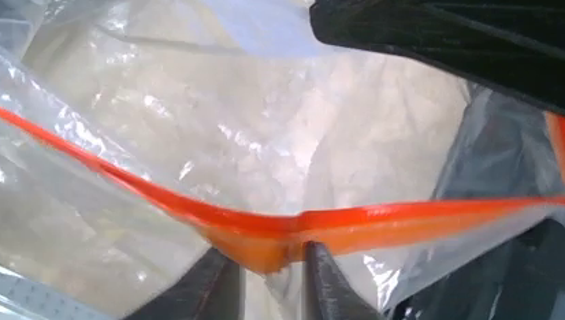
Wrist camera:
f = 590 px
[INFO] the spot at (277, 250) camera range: 13.7 cm
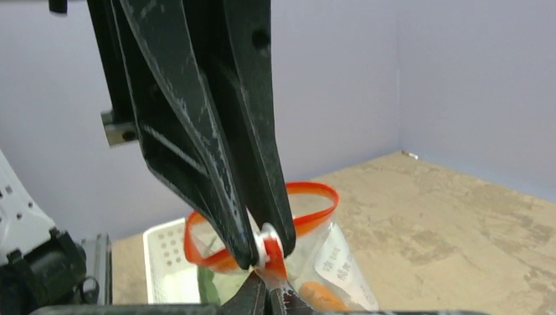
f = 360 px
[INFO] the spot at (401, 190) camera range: 73.4 cm
